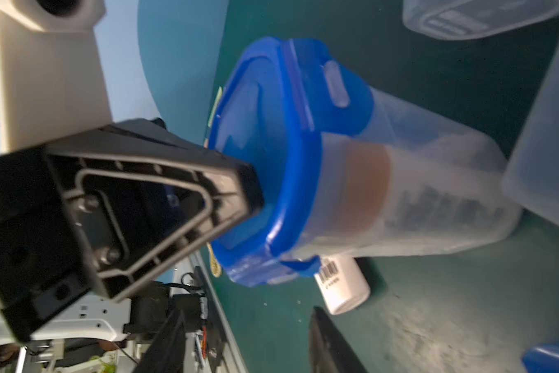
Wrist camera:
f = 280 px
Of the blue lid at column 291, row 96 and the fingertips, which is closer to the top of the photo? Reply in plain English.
The blue lid at column 291, row 96 is nearer the top of the photo than the fingertips.
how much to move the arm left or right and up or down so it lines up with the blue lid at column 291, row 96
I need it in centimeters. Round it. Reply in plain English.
Adjust 1 centimetre to the right and 7 centimetres up.
